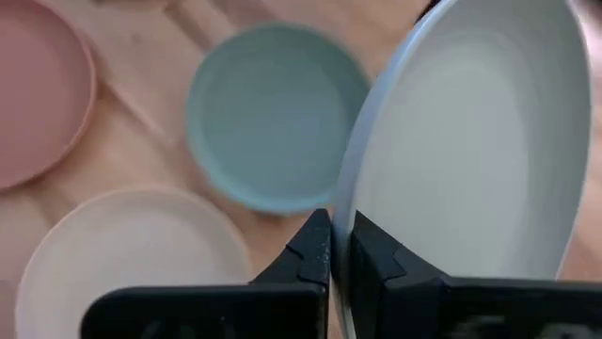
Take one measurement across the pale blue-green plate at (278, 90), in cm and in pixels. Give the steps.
Actual size ≈ 18.5 cm
Edge pixels: (240, 202), (300, 27)
Apparent size = √((300 − 240)² + (202 − 27)²) = 185 px
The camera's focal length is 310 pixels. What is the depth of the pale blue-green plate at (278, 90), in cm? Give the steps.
Distance from the camera = focal length × actual size ÷ apparent size = 310 × 18.5 ÷ 185 = 31.0 cm
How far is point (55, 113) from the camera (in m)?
0.283
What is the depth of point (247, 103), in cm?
30.7
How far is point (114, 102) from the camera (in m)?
0.292
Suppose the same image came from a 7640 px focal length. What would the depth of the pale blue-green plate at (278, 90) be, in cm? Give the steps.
Distance from the camera = focal length × actual size ÷ apparent size = 7640 × 18.5 ÷ 185 = 764.0 cm
